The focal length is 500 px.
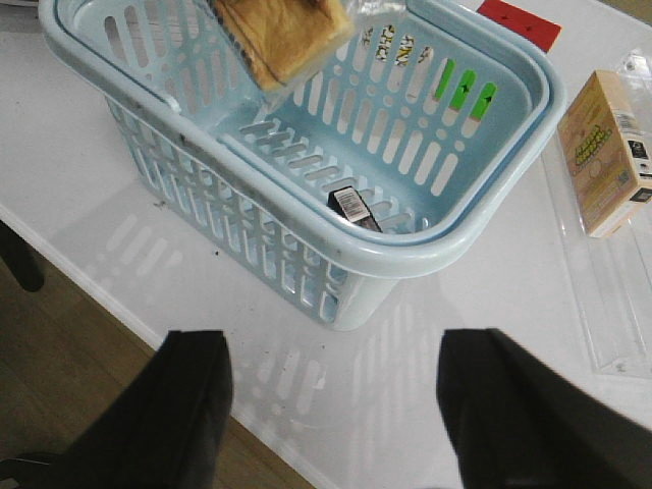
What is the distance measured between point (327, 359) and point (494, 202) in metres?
0.20

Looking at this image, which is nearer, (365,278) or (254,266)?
(365,278)

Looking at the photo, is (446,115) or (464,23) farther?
(446,115)

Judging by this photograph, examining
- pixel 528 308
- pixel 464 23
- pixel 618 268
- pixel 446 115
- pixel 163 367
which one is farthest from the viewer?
pixel 618 268

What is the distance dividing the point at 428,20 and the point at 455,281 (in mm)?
224

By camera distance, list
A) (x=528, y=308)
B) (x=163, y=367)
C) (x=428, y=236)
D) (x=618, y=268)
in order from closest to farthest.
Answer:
(x=163, y=367) → (x=428, y=236) → (x=528, y=308) → (x=618, y=268)

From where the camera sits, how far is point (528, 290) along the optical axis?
1.533ft

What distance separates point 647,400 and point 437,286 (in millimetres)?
193

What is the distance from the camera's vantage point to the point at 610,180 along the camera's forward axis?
0.47 meters

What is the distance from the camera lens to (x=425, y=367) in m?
0.41

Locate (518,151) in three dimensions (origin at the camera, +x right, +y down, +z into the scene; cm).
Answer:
(11.6, -4.8, 30.0)

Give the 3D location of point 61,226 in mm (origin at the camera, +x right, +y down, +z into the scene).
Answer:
(-228, -5, 442)

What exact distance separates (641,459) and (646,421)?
1.396 ft

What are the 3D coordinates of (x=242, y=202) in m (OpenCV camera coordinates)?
(-0.056, -0.021, 0.349)

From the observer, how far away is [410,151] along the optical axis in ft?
1.59

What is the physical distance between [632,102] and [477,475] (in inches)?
20.63

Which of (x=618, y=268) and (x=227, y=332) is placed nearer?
(x=227, y=332)

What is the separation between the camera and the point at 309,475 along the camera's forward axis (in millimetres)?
360

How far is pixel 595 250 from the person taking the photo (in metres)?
0.50

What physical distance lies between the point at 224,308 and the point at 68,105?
282 mm

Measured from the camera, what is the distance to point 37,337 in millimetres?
1161

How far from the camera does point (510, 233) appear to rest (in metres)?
0.50

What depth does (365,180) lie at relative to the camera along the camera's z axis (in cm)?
50.5
